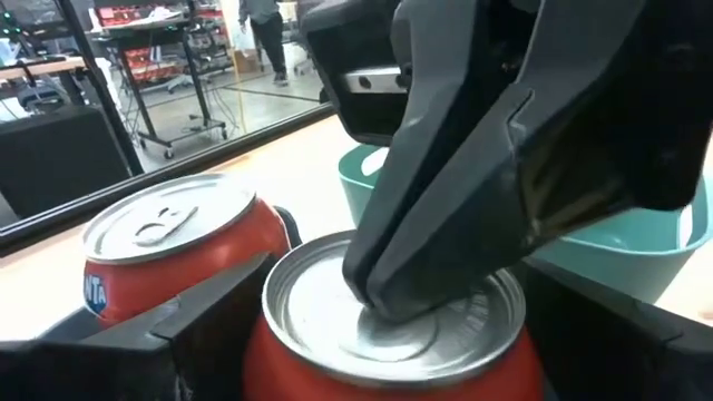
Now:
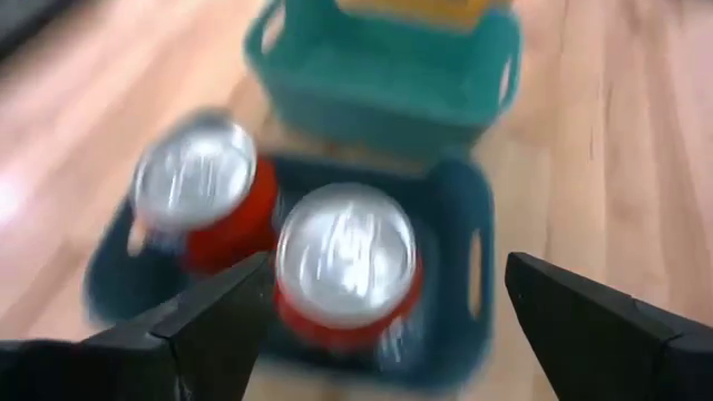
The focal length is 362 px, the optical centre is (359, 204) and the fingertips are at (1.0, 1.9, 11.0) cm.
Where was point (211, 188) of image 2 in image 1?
[178, 225]
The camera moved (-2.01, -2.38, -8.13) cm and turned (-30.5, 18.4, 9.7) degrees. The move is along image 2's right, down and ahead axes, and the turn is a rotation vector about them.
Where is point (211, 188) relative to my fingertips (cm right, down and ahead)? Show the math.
In image 1: (178, 225)
Lens distortion: small
Without the rotation = (178, 225) rotated by (30.5, -18.4, -9.7) degrees = (-49, 52)
Parallax in x = -49 - 211 = -260 px
Pixels from centre = -49 - 359 = -408 px
Depth = (focal length * move right - pixels from centre * move ahead) / parallax = (362 * (-2.01) - (-408) * (-8.13)) / (-260) = (-727.62 - 3317.04) / (-260) = -4044.66 / (-260) = 15.6 cm
Right of the camera = (x - centre x) * depth / focal length = (211 - 359) * 15.6 / 362 = -6.4 cm
Down from the camera = (y - centre y) * depth / focal length = (188 - 204) * 15.6 / 362 = -0.7 cm
From the fingertips = (right, down, depth) - fingertips = (-6.4, -0.7, 15.6) - (1.0, 1.9, 11.0) = (-7.4, -2.6, 4.6) cm
Between the fingers? no
